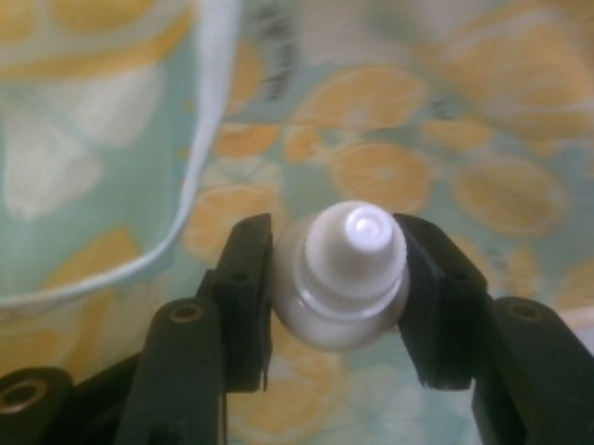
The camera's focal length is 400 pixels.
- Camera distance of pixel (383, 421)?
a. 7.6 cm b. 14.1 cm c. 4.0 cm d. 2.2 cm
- b
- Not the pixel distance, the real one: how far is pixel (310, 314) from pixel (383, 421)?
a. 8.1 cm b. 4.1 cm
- a
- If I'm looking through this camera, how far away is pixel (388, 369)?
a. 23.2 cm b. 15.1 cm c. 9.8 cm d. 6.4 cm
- b
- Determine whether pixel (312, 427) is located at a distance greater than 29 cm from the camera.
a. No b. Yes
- a
